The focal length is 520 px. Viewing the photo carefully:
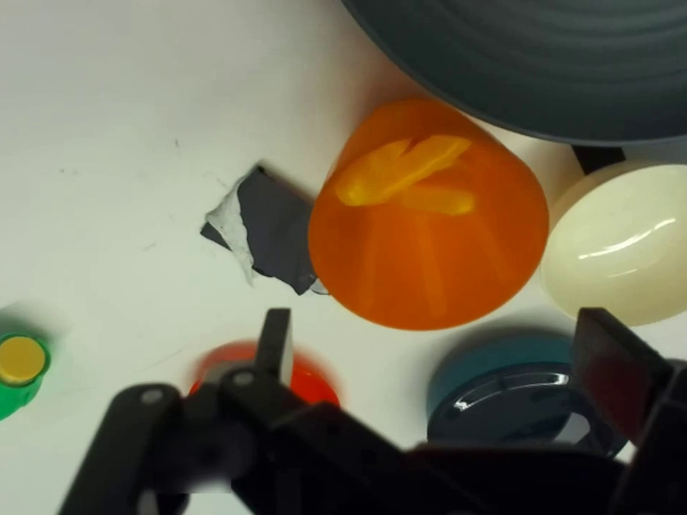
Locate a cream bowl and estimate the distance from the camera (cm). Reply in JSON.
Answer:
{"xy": [649, 244], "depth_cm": 24.8}

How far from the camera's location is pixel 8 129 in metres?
0.235

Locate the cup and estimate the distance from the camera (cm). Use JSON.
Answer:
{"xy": [427, 265], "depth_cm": 18.5}

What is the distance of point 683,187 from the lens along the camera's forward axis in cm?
22.1

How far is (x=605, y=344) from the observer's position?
0.141m

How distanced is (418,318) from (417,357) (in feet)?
0.447

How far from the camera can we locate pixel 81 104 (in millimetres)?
228

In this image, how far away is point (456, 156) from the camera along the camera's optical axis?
167 mm

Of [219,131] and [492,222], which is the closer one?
[492,222]

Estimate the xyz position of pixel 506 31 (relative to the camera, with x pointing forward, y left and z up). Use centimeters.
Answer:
(20.3, -6.2, 8.7)

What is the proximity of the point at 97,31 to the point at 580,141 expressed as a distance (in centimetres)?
19.5

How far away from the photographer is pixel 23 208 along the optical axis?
259 millimetres

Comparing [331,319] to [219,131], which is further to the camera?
[331,319]

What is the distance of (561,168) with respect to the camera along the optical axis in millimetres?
241

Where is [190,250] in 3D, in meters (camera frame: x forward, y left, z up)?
(0.271, 0.080, 0.003)

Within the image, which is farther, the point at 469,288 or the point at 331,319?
the point at 331,319

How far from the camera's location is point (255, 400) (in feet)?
0.352

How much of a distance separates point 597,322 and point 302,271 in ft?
0.508

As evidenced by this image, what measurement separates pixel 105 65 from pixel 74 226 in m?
0.088
